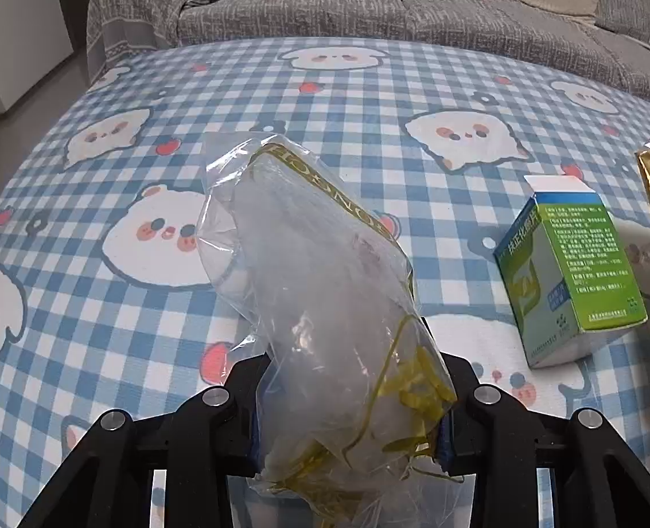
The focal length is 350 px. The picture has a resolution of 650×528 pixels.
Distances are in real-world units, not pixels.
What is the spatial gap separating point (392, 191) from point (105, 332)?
0.20m

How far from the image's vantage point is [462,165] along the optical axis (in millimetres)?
240

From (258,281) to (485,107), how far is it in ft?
1.01

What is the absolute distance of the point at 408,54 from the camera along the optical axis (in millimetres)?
363

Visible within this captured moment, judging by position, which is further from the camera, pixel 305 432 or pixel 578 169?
pixel 578 169

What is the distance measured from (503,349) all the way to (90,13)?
1.19 m

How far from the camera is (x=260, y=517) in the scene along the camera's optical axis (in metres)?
0.12

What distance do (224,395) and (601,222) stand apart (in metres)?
0.18

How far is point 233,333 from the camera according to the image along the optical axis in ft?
0.56

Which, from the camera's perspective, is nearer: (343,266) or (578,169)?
(343,266)

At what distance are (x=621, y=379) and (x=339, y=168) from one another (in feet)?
0.75

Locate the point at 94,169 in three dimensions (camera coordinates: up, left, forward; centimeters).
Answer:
(8.0, 20.5, 25.6)

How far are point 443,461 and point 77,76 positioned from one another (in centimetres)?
284.8

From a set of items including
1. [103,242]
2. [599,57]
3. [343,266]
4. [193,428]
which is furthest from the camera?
[599,57]

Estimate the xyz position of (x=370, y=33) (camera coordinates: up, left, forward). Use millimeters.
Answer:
(554, -102, 715)

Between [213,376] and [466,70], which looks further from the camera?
[466,70]

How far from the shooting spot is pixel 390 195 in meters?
0.22

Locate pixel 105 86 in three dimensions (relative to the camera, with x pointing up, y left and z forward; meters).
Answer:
(0.229, 0.298, 0.361)

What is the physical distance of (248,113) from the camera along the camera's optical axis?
0.940 ft

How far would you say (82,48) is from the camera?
1.97 meters

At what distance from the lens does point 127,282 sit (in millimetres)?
189

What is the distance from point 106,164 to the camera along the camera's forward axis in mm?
258

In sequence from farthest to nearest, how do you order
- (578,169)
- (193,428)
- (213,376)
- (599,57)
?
(599,57) > (578,169) > (213,376) > (193,428)
